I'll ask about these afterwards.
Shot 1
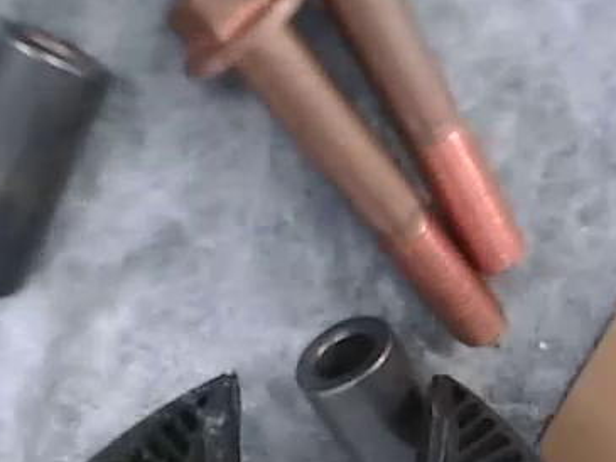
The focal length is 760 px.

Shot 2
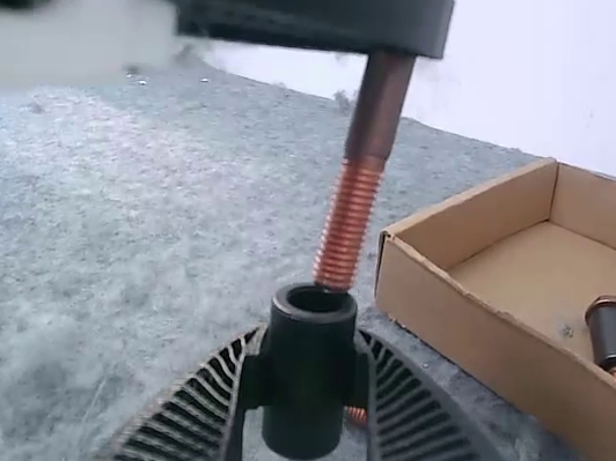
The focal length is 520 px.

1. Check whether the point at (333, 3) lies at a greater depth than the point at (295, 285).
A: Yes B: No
B
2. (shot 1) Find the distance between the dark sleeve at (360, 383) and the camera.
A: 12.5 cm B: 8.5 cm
A
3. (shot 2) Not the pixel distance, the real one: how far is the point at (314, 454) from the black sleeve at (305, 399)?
1.4 cm
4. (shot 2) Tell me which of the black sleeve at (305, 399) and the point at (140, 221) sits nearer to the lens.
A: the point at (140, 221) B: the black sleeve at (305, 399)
B
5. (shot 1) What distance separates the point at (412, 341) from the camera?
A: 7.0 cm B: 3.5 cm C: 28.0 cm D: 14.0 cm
D
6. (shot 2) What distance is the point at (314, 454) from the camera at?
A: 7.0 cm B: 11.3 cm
B
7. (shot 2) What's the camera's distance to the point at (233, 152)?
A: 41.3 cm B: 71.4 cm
A
